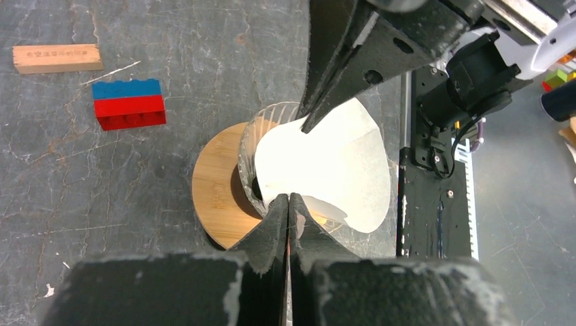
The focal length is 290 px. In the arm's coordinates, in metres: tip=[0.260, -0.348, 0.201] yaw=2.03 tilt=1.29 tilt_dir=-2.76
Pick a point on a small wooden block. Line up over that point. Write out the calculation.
Small wooden block: at (39, 59)
Spot straight below the gripper: (242, 246)
Gap right in the picture ≈ -0.224 m
Gap up in the picture ≈ 0.177 m
Picture right, in the arm's axes = (cos(yaw), sin(yaw)) = (cos(2.03), sin(2.03)) = (-0.443, 0.896)
Picture up, in the arm's axes = (-sin(yaw), cos(yaw)) = (-0.896, -0.443)
Move = gap right × picture right + gap up × picture up = -0.224 × (-0.443, 0.896) + 0.177 × (-0.896, -0.443) = (-0.059, -0.279) m
Target = tip + move = (0.260, -0.348) + (-0.059, -0.279) = (0.201, -0.627) m
Length of the move = √((-0.059)² + (-0.279)²) = 0.285 m
Lined up to begin with (within 0.02 m)? 0.285 ≥ 0.02, so no
